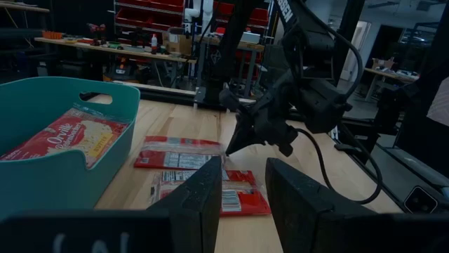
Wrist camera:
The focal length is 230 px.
how far left right up down to get on the barcode at [231, 206]
A) 0.003 m left, 0.166 m up
B) 0.003 m left, 0.166 m down

B

Compared with the jaws, is the teal tub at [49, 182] on the left or the right?
A) left
B) right

A

How far ahead of your fingertips is the barcode at [231, 206], counting only the way the gripper faces?
A) 0.091 m
B) 0.179 m

B

Give me the depth of the teal tub.
A) 1.334 m
B) 0.215 m
C) 0.395 m
D) 0.726 m

B

In the wrist-mounted camera's frame, is an up or a down shift needed to point at the teal tub?
A) down
B) up

A

